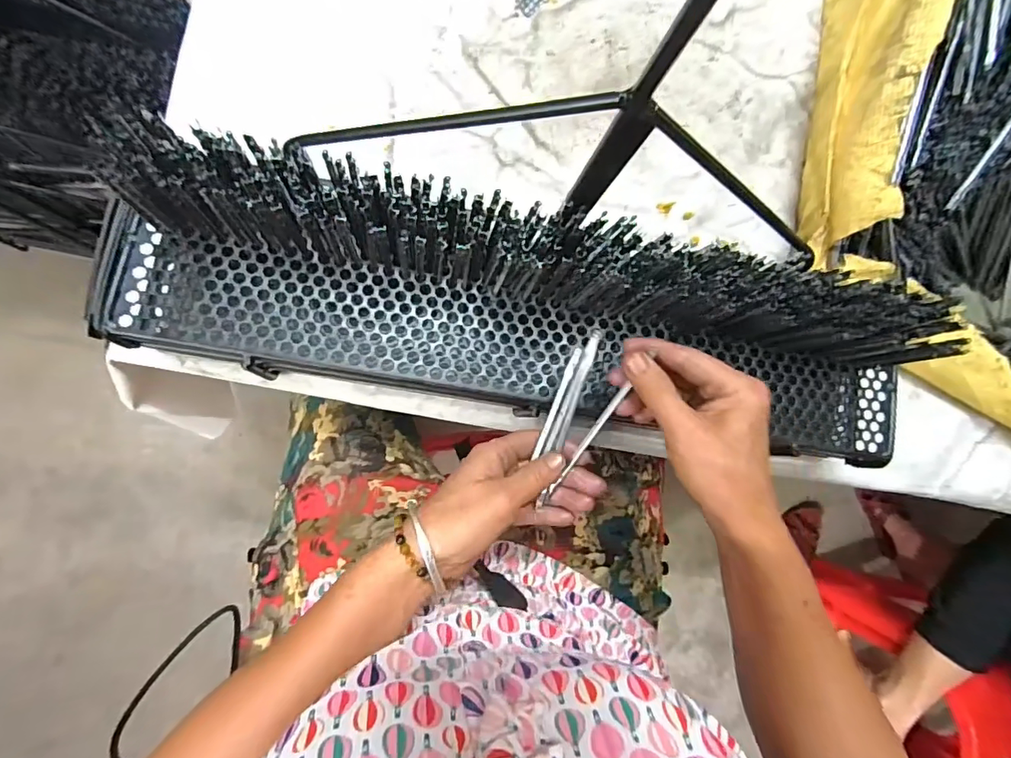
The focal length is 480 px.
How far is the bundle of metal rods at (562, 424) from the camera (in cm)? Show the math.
Edges: (590, 335), (539, 504)
Actual size ≈ 12.5 cm
Size in the image = sqrt((590 - 539)^2 + (504 - 335)^2) = 177 px
Depth = focal length * actual size / size in the image = 480 * 12.5 / 177 = 33.9 cm
